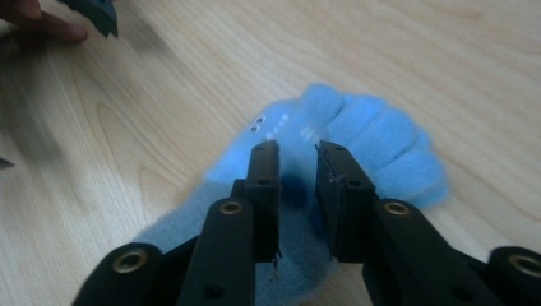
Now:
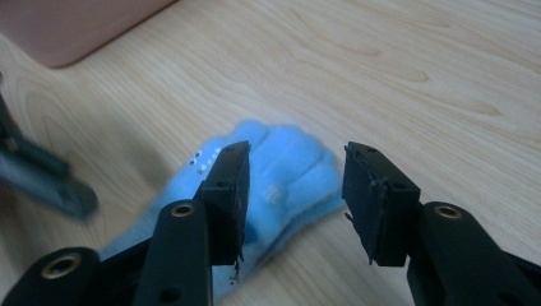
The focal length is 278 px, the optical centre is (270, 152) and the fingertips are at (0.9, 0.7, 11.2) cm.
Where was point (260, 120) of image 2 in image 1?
[333, 86]
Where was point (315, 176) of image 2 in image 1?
[412, 162]
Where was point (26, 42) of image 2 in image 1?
out of view
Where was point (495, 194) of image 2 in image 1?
out of view
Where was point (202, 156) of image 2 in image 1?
[265, 122]
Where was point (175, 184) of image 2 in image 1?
[234, 154]
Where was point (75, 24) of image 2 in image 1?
out of view
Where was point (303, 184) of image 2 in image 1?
[395, 170]
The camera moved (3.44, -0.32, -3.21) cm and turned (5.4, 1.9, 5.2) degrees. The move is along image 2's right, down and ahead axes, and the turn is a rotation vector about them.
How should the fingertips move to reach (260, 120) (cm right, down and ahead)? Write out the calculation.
Match in image 1: (333, 86)
Lens distortion: small
With the camera's turn undone = (333, 86) rotated by (-5.4, -1.9, -5.2) degrees = (317, 109)
Disparity in x = 317 - 260 = 57 px
Pixels from centre = 317 - 270 = 47 px
Depth = (focal length * move right - pixels from centre * move ahead) / disparity = (278 * 3.44 - 47 * (-3.21)) / 57 = (956.32 - (-150.87)) / 57 = 1107.19 / 57 = 19.4 cm
Right of the camera = (x - centre x) * depth / focal length = (260 - 270) * 19.4 / 278 = -0.7 cm
Down from the camera = (y - centre y) * depth / focal length = (120 - 152) * 19.4 / 278 = -2.2 cm
Offset = (right, down, depth) - fingertips = (-0.7, -2.2, 19.4) - (0.9, 0.7, 11.2) = (-1.6, -2.9, 8.2) cm
Would closing now pinch that exact spot? no
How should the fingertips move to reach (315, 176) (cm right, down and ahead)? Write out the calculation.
Match in image 1: (412, 162)
Lens distortion: small
With the camera's turn undone = (412, 162) rotated by (-5.4, -1.9, -5.2) degrees = (403, 176)
Disparity in x = 403 - 315 = 88 px
Pixels from centre = 403 - 270 = 133 px
Depth = (focal length * move right - pixels from centre * move ahead) / disparity = (278 * 3.44 - 133 * (-3.21)) / 88 = (956.32 - (-426.93)) / 88 = 1383.25 / 88 = 15.7 cm
Right of the camera = (x - centre x) * depth / focal length = (315 - 270) * 15.7 / 278 = 2.5 cm
Down from the camera = (y - centre y) * depth / focal length = (176 - 152) * 15.7 / 278 = 1.4 cm
Offset = (right, down, depth) - fingertips = (2.5, 1.4, 15.7) - (0.9, 0.7, 11.2) = (1.6, 0.7, 4.5) cm
Would closing now pinch that exact spot? no
